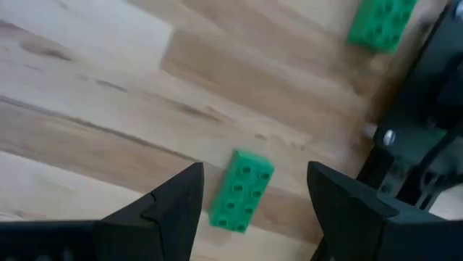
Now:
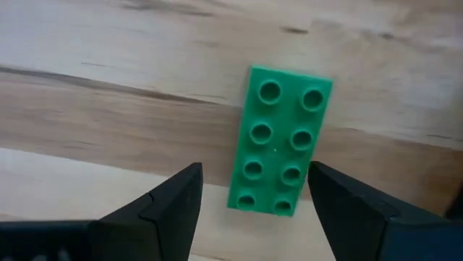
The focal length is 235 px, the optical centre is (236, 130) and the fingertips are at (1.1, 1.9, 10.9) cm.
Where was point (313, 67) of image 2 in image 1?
[267, 156]
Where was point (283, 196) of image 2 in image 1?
[242, 222]
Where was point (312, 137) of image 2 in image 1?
[261, 194]
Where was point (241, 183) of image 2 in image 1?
[221, 213]
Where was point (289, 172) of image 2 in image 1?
[247, 210]
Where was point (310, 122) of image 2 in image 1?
[261, 185]
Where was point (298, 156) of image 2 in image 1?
[253, 202]
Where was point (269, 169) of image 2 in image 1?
[238, 207]
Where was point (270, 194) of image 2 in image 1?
[236, 220]
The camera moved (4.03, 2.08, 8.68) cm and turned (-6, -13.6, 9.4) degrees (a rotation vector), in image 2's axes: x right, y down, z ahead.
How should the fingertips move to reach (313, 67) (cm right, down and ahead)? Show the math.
In image 1: (267, 156)
Lens distortion: small
Corrected for the turn = (267, 156) rotated by (6, 13.6, -9.4) degrees = (328, 122)
Parallax in y = 122 - 67 = 55 px
Pixels from centre = 122 - 130 = -8 px
Depth = (focal length * move down - pixels from centre * move ahead) / parallax = (235 * 2.08 - (-8) * 8.68) / 55 = (488.8 - (-69.44)) / 55 = 558.24 / 55 = 10.1 cm
Right of the camera = (x - centre x) * depth / focal length = (313 - 236) * 10.1 / 235 = 3.3 cm
Down from the camera = (y - centre y) * depth / focal length = (67 - 130) * 10.1 / 235 = -2.7 cm
Offset = (right, down, depth) - fingertips = (3.3, -2.7, 10.1) - (1.1, 1.9, 10.9) = (2.2, -4.6, -0.8) cm
If I closed now, would that point be between the fingertips? no
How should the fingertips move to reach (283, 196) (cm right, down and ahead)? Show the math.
In image 1: (242, 222)
Lens distortion: small
Corrected for the turn = (242, 222) rotated by (6, 13.6, -9.4) degrees = (311, 191)
Parallax in x = 311 - 283 = 28 px
Pixels from centre = 311 - 236 = 75 px
Depth = (focal length * move right - pixels from centre * move ahead) / parallax = (235 * 4.03 - 75 * 8.68) / 28 = (947.05 - 651) / 28 = 296.05 / 28 = 10.6 cm
Right of the camera = (x - centre x) * depth / focal length = (283 - 236) * 10.6 / 235 = 2.1 cm
Down from the camera = (y - centre y) * depth / focal length = (196 - 130) * 10.6 / 235 = 3.0 cm
Offset = (right, down, depth) - fingertips = (2.1, 3.0, 10.6) - (1.1, 1.9, 10.9) = (1.0, 1.1, -0.3) cm
If I closed now, would that point be between the fingertips? yes
